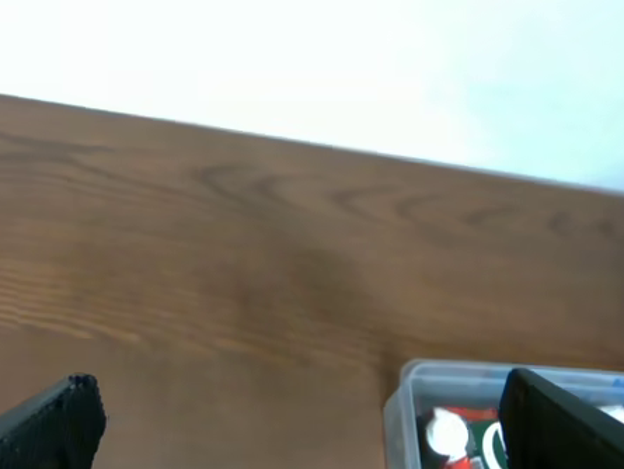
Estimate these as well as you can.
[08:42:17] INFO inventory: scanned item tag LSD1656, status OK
Q: Calculate the distance from the point at 160,63 to the container located at 471,379. Round it. Reply in plain English.
A: My estimate is 54 centimeters.
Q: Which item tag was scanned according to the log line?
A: The scanned item tag was LSD1656.
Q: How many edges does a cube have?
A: Twelve edges
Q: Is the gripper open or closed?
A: Open
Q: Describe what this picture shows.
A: Two dark gripper fingers reach in over a brown wooden surface, with a clear plastic bin holding red, white and dark green items at the lower right and a bright white area at the top.
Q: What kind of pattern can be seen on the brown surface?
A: Wood grain
